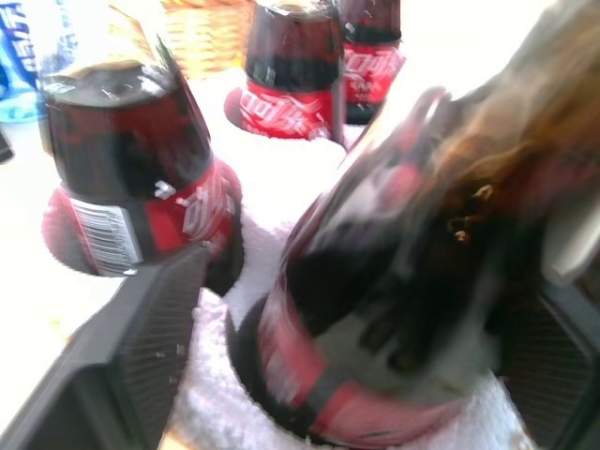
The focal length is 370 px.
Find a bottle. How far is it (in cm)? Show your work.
Pixel: (292, 96)
Endpoints: (246, 72), (342, 72)
Span in the image = 342 - 246 = 96 px
Real span: about 4.4 cm
Depth = focal length * real span / span in the image = 370 * 4.4 / 96 = 17.0 cm
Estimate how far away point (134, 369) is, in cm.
6.2
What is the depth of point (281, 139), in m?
0.17
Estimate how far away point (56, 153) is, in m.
0.10
